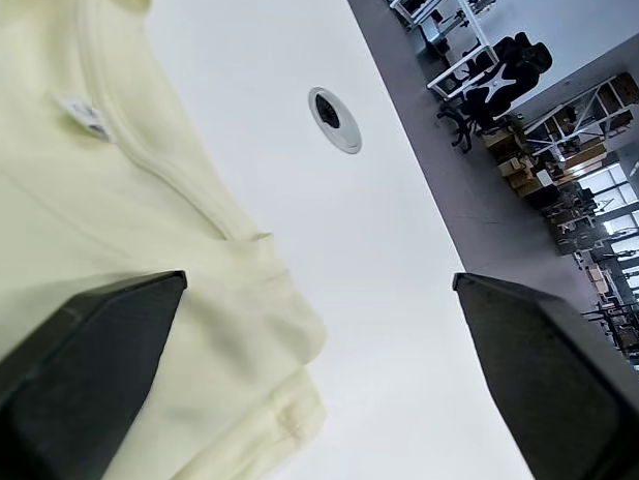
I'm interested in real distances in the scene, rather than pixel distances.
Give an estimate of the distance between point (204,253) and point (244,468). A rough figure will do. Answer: 8 centimeters
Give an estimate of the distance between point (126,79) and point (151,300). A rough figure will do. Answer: 10 centimeters
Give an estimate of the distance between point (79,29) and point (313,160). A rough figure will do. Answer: 13 centimeters
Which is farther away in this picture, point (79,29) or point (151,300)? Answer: Point (79,29)
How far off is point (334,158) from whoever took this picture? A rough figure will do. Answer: 24 centimeters
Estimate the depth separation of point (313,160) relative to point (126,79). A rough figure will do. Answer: 9 centimeters
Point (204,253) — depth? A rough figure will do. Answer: 13 centimeters
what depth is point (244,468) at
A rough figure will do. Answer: 11 centimeters
